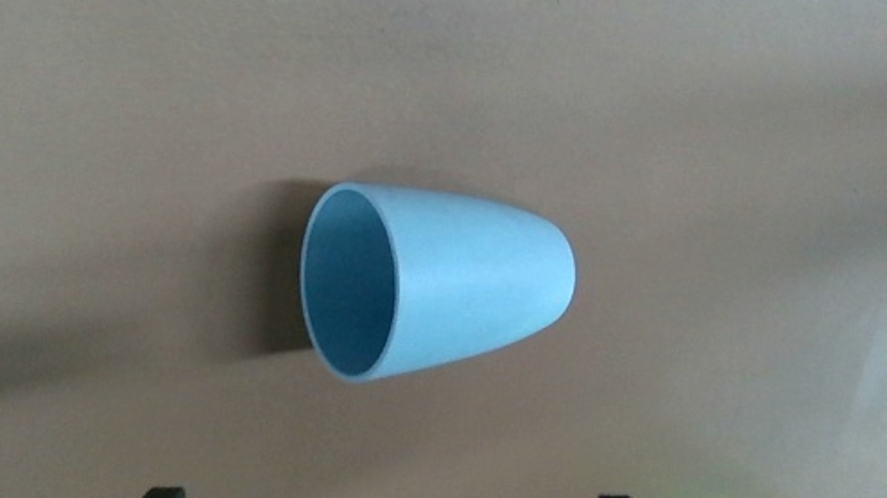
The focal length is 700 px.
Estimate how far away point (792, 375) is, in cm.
52.6
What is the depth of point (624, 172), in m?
0.359
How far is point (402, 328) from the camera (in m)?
0.219
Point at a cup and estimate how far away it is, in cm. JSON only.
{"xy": [420, 280], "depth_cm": 21.8}
